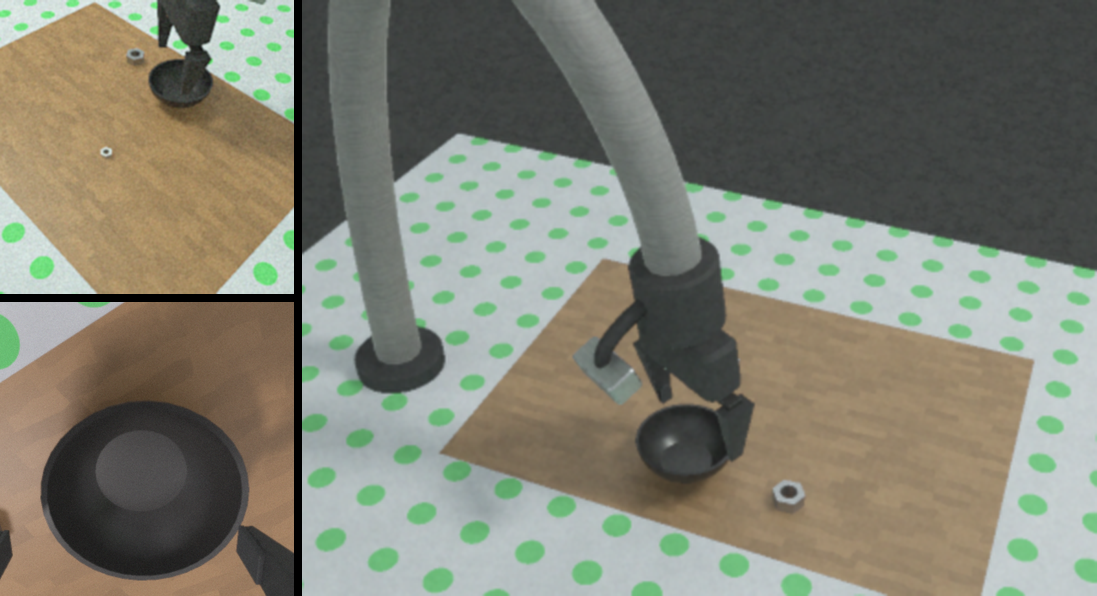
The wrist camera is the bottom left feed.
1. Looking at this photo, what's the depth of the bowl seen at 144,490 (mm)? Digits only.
168
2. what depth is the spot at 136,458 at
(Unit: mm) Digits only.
160
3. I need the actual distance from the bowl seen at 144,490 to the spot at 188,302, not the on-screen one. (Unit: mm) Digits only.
94
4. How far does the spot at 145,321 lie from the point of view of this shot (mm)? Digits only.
138
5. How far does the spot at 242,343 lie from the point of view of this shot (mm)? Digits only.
145
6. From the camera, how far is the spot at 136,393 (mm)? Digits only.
151
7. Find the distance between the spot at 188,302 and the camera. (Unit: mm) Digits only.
136
